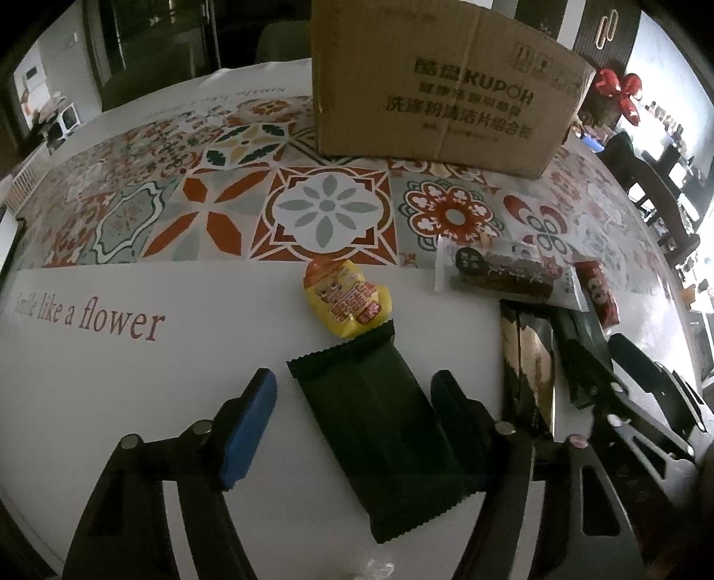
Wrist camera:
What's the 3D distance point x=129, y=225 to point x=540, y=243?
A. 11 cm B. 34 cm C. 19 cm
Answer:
B.
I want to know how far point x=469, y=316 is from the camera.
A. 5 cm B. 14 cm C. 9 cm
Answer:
B.
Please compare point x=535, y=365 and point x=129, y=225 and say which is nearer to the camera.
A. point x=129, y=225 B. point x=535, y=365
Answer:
B.
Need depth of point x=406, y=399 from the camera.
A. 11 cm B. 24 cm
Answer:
A.
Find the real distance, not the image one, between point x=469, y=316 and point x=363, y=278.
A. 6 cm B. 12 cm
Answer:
A.
